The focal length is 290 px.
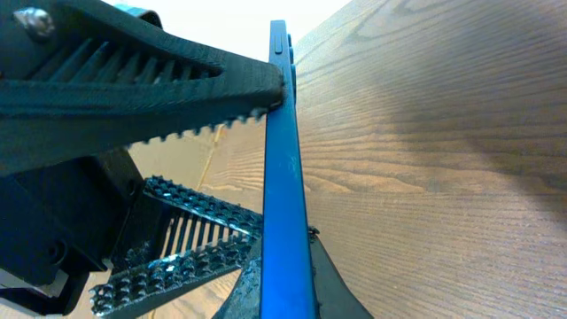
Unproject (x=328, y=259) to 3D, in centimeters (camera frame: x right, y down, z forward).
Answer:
(1.3, 2.8, 7.8)

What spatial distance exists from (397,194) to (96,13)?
259 mm

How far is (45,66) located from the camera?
0.065 metres

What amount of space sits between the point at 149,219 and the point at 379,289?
202mm

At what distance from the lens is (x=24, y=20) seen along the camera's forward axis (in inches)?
2.54

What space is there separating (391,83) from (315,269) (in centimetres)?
30.4

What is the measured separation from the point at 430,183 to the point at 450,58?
0.126 m

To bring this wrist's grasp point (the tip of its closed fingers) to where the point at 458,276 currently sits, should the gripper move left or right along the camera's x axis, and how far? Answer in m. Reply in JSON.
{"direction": "right", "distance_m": 0.125}

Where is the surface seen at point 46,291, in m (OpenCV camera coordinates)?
(-0.085, 0.048, 0.103)

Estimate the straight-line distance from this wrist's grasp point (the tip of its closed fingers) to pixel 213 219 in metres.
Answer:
0.048

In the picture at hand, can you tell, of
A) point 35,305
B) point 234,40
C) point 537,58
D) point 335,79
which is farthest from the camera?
point 234,40

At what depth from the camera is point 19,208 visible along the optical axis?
80 millimetres

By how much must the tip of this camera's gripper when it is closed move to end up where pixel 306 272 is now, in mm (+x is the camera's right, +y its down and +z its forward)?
(5, -11, -36)

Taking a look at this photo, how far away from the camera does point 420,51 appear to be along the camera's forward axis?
1.015 ft

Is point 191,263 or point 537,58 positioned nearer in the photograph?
point 191,263

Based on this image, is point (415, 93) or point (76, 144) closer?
point (76, 144)

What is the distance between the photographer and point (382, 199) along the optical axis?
10.96 inches

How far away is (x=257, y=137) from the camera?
59.4cm

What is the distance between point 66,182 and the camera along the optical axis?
4.06 inches

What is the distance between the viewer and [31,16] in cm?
6.6

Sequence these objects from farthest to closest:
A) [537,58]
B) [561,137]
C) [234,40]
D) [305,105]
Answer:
1. [234,40]
2. [305,105]
3. [537,58]
4. [561,137]

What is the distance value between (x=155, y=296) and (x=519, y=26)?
314 millimetres

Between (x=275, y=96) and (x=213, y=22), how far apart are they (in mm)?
693

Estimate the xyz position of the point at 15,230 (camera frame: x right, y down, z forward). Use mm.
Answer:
(-74, 20, 79)

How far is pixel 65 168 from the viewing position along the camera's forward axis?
103 millimetres

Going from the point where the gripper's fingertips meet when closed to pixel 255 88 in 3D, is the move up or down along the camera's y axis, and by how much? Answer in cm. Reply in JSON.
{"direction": "up", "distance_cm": 5.0}
